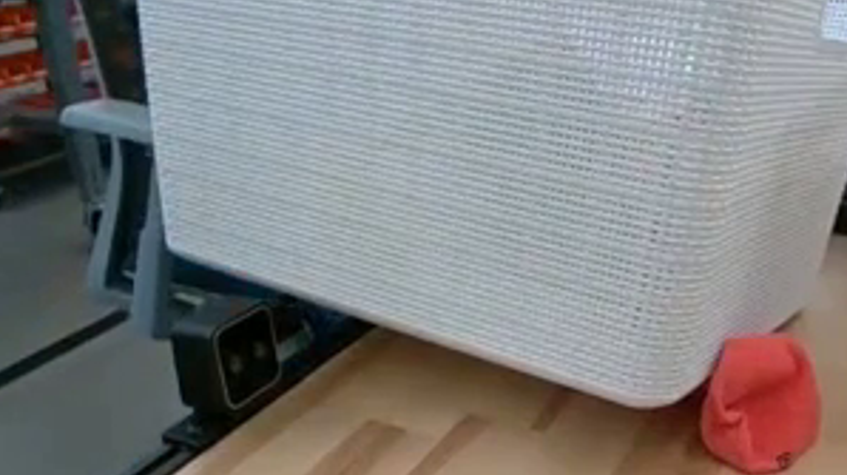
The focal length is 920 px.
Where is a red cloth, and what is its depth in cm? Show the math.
Position in the image: (760, 413)
Endpoints: (761, 337), (761, 473)
Span in the image = 473 - 337 = 136 px
Real span ≈ 6.7 cm
Distance from the camera = focal length · real span / span in the image = 920 · 6.7 / 136 = 45.3 cm
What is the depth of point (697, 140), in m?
0.356
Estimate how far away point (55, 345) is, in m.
2.557
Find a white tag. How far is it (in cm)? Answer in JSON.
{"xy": [842, 18], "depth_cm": 43.3}
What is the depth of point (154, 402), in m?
2.294
